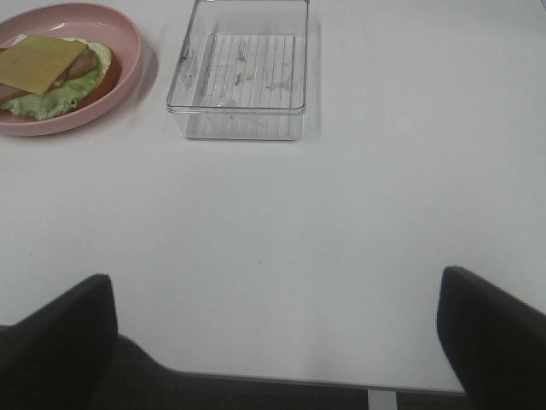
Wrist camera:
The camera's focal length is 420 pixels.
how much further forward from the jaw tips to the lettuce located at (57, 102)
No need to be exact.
Roughly 35 cm.
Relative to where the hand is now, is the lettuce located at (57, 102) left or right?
Left.
